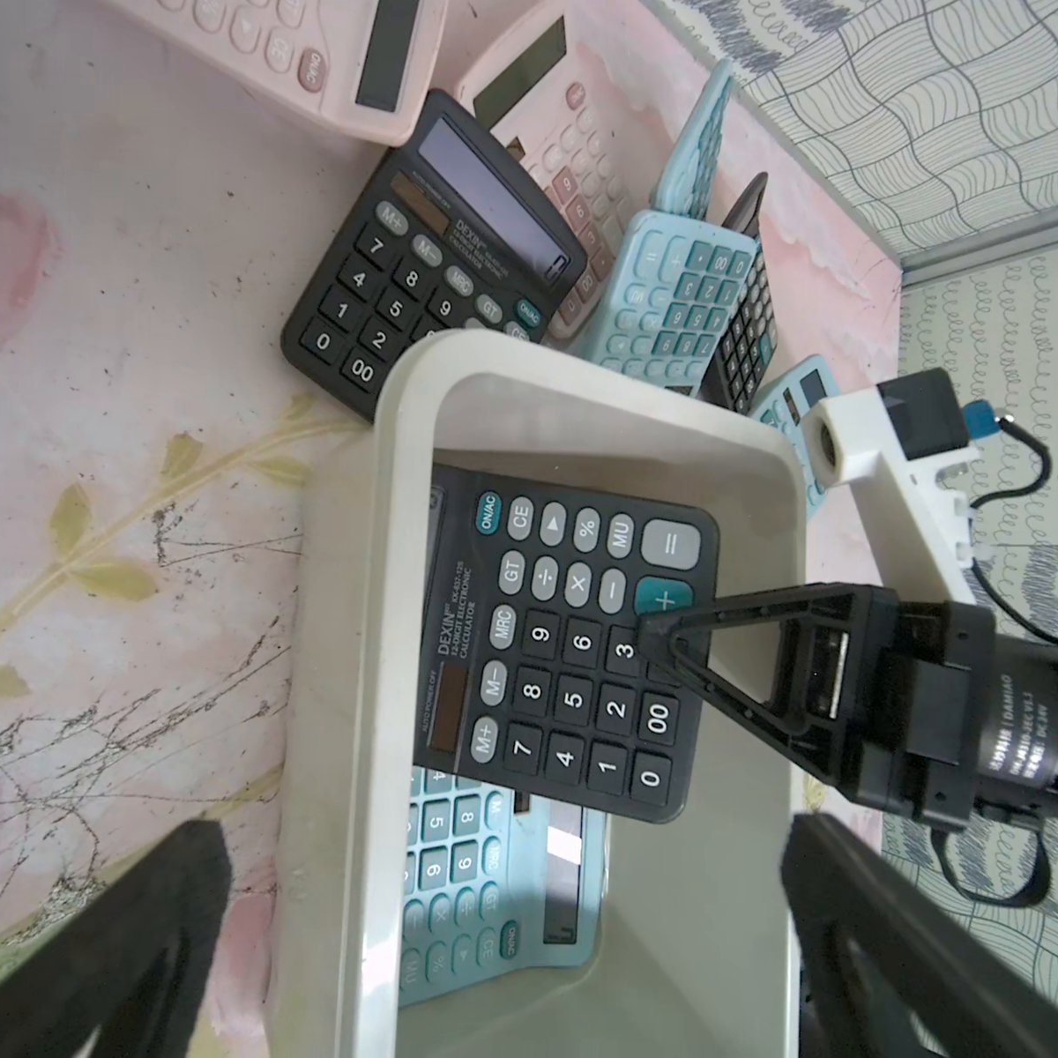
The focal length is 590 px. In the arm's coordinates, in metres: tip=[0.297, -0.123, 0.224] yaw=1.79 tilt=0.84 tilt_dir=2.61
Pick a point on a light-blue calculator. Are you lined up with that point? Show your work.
Light-blue calculator: at (685, 262)
Spot straight below the gripper: (220, 682)
Error right in the picture ≈ 0.223 m
Error up in the picture ≈ 0.216 m
Picture right, in the arm's axes = (cos(yaw), sin(yaw)) = (cos(1.79), sin(1.79)) = (-0.217, 0.976)
Picture up, in the arm's axes = (-sin(yaw), cos(yaw)) = (-0.976, -0.217)
Move = error right × picture right + error up × picture up = 0.223 × (-0.217, 0.976) + 0.216 × (-0.976, -0.217) = (-0.259, 0.171) m
New position = tip + move = (0.297, -0.123) + (-0.259, 0.171) = (0.038, 0.048) m
Distance to move = √((-0.259)² + 0.171²) = 0.310 m
Lined up (within 0.02 m)? 0.310 ≥ 0.02, so no
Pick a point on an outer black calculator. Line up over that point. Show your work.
Outer black calculator: at (732, 380)
Spot straight below the gripper: (220, 682)
Error right in the picture ≈ 0.349 m
Error up in the picture ≈ 0.188 m
Picture right, in the arm's axes = (cos(yaw), sin(yaw)) = (cos(1.79), sin(1.79)) = (-0.217, 0.976)
Picture up, in the arm's axes = (-sin(yaw), cos(yaw)) = (-0.976, -0.217)
Move = error right × picture right + error up × picture up = 0.349 × (-0.217, 0.976) + 0.188 × (-0.976, -0.217) = (-0.259, 0.300) m
New position = tip + move = (0.297, -0.123) + (-0.259, 0.300) = (0.038, 0.177) m
Distance to move = √((-0.259)² + 0.300²) = 0.396 m
Already lined up (within 0.02 m)? 0.396 ≥ 0.02, so no
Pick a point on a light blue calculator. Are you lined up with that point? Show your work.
Light blue calculator: at (502, 853)
Spot straight below the gripper: (220, 682)
Error right in the picture ≈ 0.137 m
Error up in the picture ≈ -0.093 m
Picture right, in the arm's axes = (cos(yaw), sin(yaw)) = (cos(1.79), sin(1.79)) = (-0.217, 0.976)
Picture up, in the arm's axes = (-sin(yaw), cos(yaw)) = (-0.976, -0.217)
Move = error right × picture right + error up × picture up = 0.137 × (-0.217, 0.976) + (-0.093) × (-0.976, -0.217) = (0.061, 0.154) m
New position = tip + move = (0.297, -0.123) + (0.061, 0.154) = (0.358, 0.031) m
Distance to move = √(0.061² + 0.154²) = 0.166 m
Lined up (within 0.02 m)? 0.166 ≥ 0.02, so no
